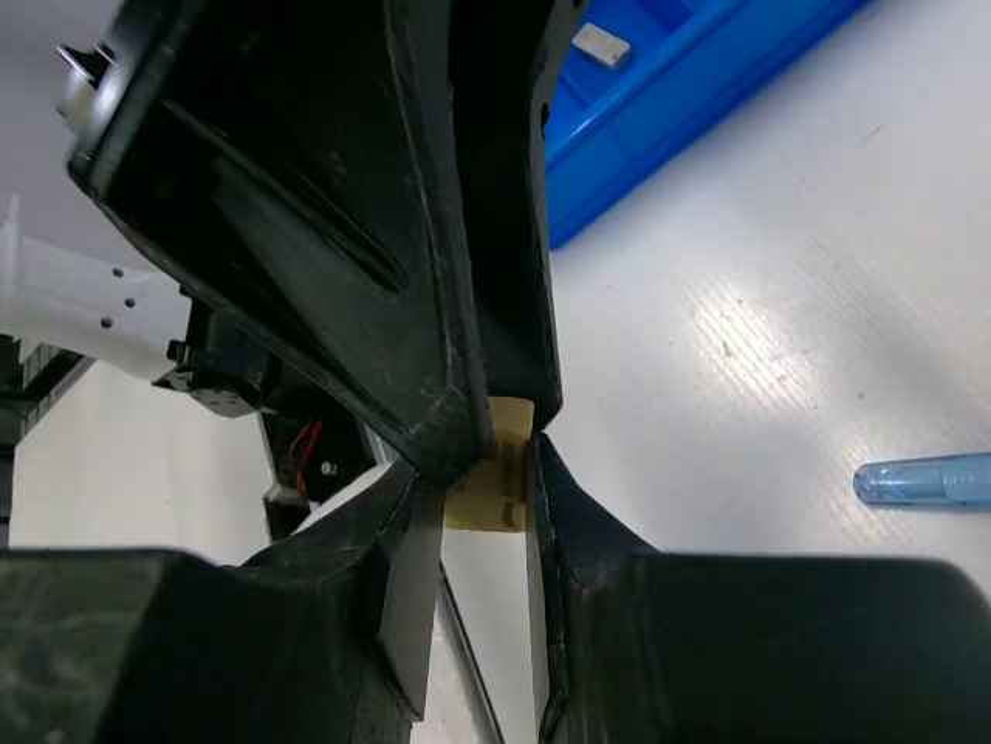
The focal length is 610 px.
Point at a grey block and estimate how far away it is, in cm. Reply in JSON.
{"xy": [601, 47], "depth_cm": 47.3}
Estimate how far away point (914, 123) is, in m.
0.348
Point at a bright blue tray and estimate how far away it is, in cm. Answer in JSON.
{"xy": [697, 95], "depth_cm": 38.8}
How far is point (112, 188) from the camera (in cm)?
10.1
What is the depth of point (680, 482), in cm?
35.6
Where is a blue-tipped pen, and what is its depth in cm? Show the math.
Pixel: (926, 481)
Edges: (922, 458), (922, 506)
Apparent span = 506 - 458 = 48 px
True span ≈ 2.3 cm
Distance from the camera = focal length * true span / apparent span = 610 * 2.3 / 48 = 29.2 cm
